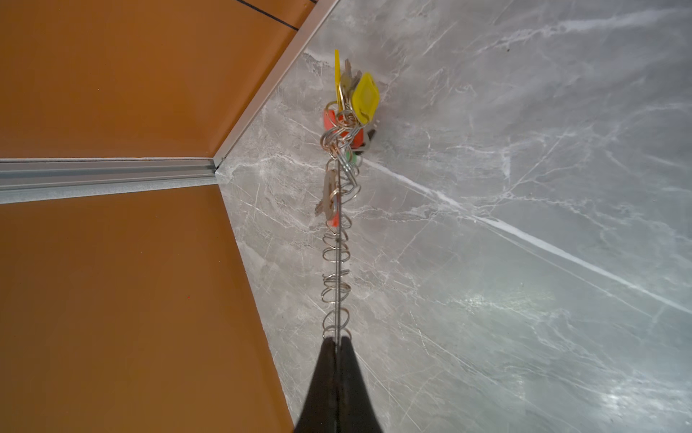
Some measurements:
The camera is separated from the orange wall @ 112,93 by 29 centimetres.
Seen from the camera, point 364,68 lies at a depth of 23 centimetres.
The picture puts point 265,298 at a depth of 43 centimetres.
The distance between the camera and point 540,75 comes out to 15 centimetres.
